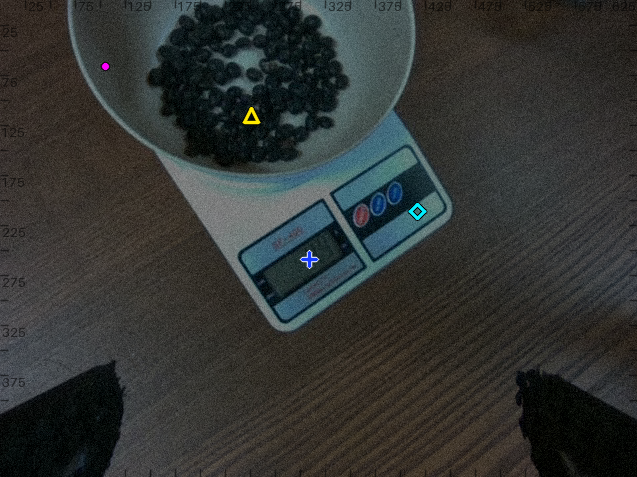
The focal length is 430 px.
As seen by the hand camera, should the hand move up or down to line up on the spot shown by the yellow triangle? Up.
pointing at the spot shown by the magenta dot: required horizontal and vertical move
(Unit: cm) Left by 11.4 cm and up by 5.6 cm.
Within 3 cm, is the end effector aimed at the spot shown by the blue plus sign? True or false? False.
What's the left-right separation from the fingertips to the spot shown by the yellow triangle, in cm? Left by 4.8 cm.
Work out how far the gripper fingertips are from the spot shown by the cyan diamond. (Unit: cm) 22.0 cm.
